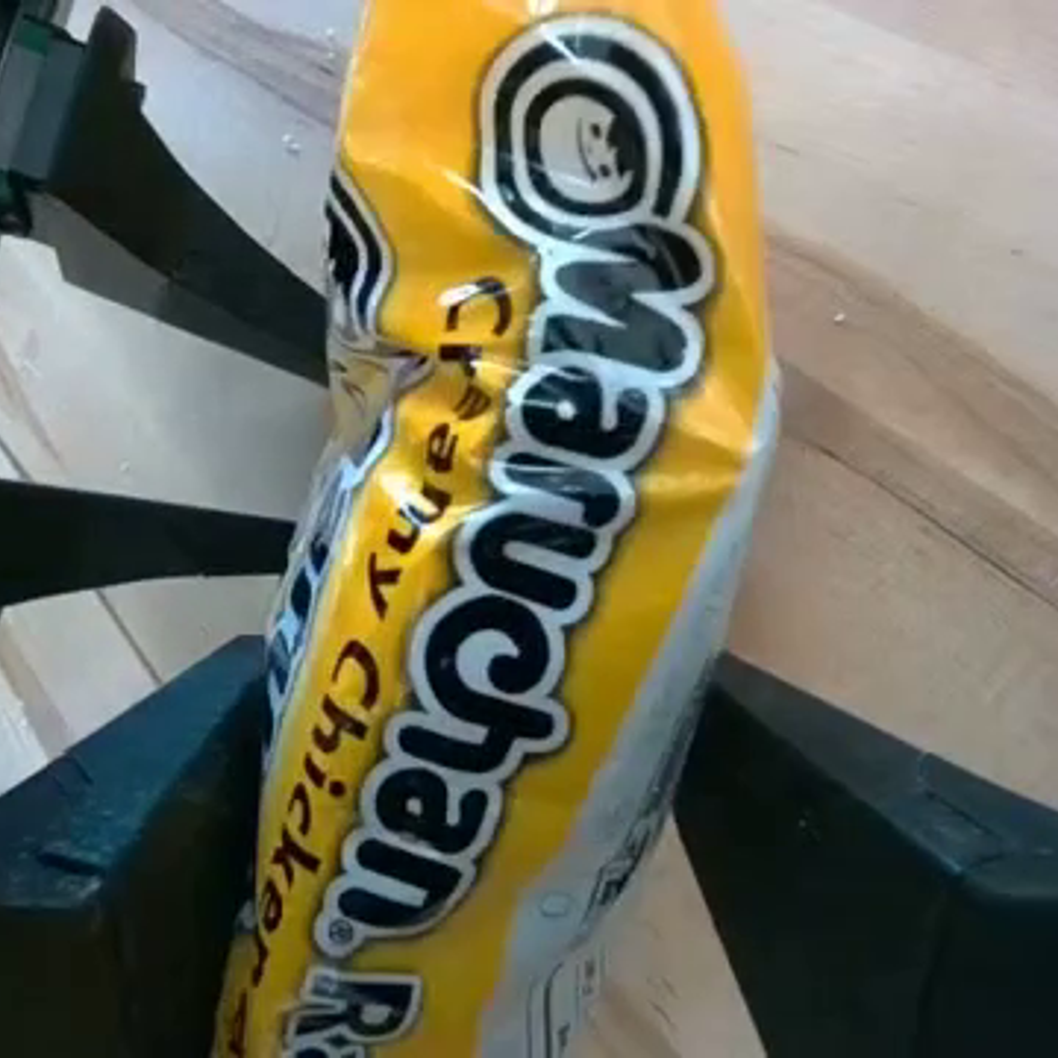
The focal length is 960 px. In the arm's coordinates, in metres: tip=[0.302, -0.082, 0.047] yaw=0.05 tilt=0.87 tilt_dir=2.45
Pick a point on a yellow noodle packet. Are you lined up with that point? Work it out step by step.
Yellow noodle packet: pixel (518, 501)
Going straight down, the gripper lands at: (668, 697)
Error right in the image ≈ 0.028 m (measured parallel to the ground, though from here the point appears left of the landing spot)
Error up in the image ≈ 0.013 m
Image right, in the arm's axes = (cos(yaw), sin(yaw)) = (cos(0.05), sin(0.05)) = (0.999, 0.050)
Image up, in the arm's axes = (-sin(yaw), cos(yaw)) = (-0.050, 0.999)
Move = error right * image right + error up * image up = 0.028 * (0.999, 0.050) + 0.013 * (-0.050, 0.999) = (0.027, 0.014) m
New position = tip + move = (0.302, -0.082) + (0.027, 0.014) = (0.329, -0.068) m
Distance to move = sqrt(0.027^2 + 0.014^2) = 0.030 m
Lined up (within 0.02 m)? 0.030 >= 0.02, so no
